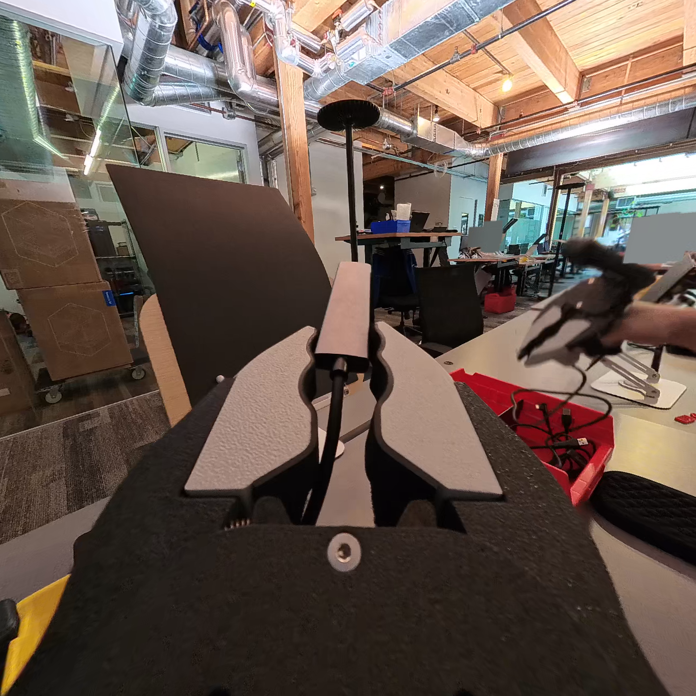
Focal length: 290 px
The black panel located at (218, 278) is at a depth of 44.2 cm.
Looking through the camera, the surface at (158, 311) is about 37.9 cm away.
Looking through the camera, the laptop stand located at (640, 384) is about 79.9 cm away.
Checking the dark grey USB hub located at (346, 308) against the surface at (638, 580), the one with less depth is the dark grey USB hub located at (346, 308).
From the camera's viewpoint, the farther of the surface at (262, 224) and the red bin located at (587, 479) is the surface at (262, 224).
